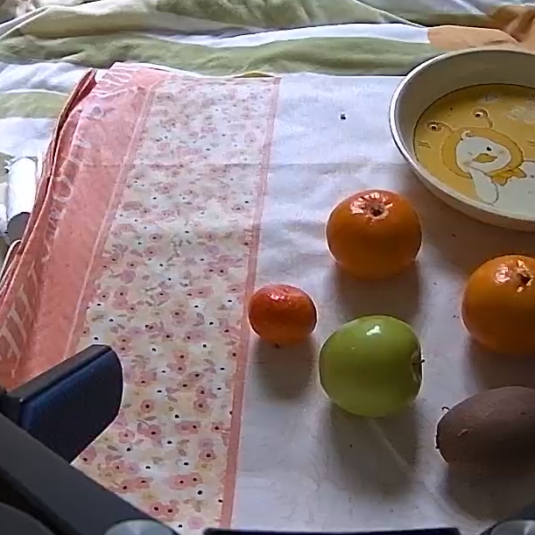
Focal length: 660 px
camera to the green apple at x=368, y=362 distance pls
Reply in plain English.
I'd say 32.6 centimetres.
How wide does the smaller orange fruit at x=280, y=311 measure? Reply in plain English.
The smaller orange fruit at x=280, y=311: about 3.9 centimetres.
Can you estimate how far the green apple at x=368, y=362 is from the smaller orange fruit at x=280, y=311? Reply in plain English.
Close to 6.4 centimetres.
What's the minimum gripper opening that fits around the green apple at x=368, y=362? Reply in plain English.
About 5.3 centimetres across.
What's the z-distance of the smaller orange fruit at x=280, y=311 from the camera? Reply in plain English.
Roughly 36.4 centimetres.
